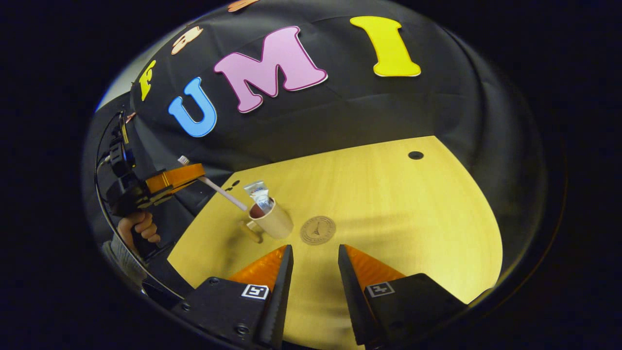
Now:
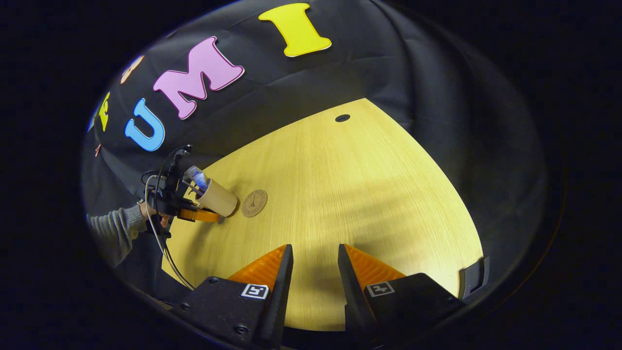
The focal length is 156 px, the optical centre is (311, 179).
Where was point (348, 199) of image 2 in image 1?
[429, 246]
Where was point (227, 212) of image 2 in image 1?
[279, 233]
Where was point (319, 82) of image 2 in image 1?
[399, 110]
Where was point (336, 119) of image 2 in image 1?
[409, 155]
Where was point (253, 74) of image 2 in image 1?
[336, 83]
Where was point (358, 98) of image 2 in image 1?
[428, 135]
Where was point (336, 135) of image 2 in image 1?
[414, 173]
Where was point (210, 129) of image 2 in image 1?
[269, 130]
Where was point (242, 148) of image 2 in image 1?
[299, 160]
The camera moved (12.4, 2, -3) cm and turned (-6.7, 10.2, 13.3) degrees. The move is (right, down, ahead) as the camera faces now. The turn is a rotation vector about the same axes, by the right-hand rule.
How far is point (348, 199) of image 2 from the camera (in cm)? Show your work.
In image 1: (429, 246)
Lens distortion: too large to triangulate
Depth by eye ≈ 26.9 cm
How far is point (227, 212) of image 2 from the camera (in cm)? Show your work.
In image 1: (279, 233)
Lens distortion: too large to triangulate
Depth by eye ≈ 36.5 cm
